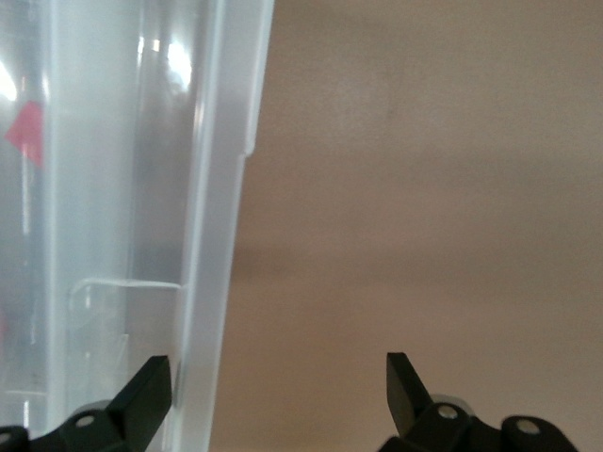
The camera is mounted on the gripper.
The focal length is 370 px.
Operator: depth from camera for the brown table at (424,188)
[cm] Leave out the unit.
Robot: 33.2
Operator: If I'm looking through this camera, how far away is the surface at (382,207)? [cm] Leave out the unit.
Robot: 33.0
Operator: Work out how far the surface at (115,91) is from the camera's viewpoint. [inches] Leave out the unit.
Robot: 10.3
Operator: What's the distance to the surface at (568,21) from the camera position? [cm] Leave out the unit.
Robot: 31.3
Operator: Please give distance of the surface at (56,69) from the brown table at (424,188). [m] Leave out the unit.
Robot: 0.303
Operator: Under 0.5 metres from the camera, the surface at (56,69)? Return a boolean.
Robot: true
